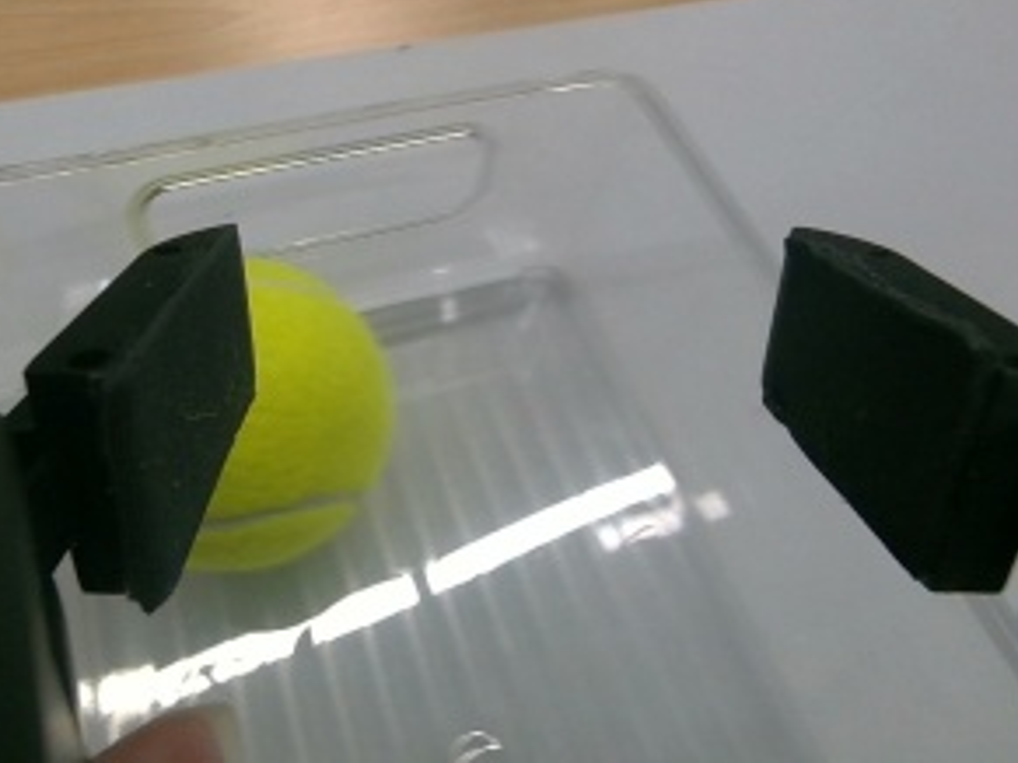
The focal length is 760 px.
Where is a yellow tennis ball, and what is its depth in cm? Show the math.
Location: (306, 411)
Opposite edges: (278, 563), (331, 288)
Apparent span = sqrt((331 - 278)^2 + (563 - 288)^2) = 280 px
Real span ≈ 5.9 cm
Depth = focal length * real span / apparent span = 760 * 5.9 / 280 = 16.0 cm
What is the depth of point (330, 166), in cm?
25.1
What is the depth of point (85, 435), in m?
0.074
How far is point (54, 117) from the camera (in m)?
0.257
